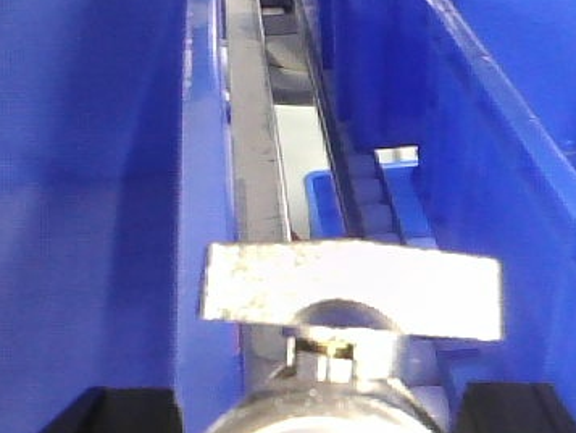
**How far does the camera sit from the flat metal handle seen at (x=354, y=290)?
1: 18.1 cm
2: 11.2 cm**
2

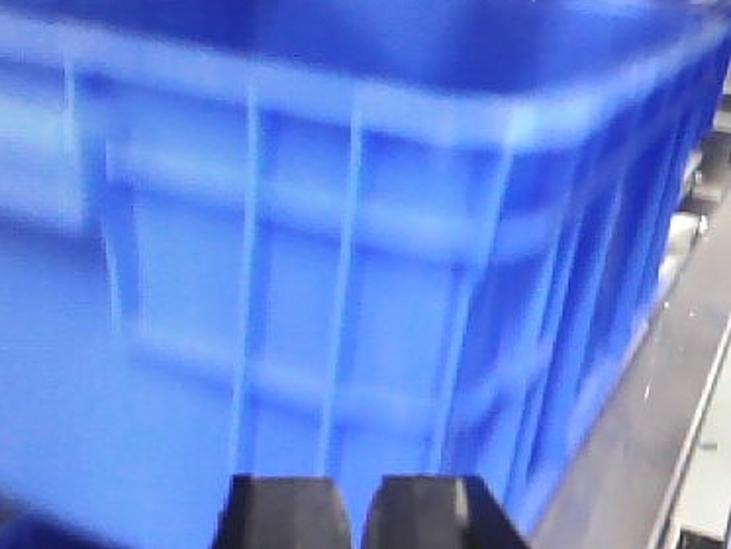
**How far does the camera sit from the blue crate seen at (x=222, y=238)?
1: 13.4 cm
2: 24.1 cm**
2

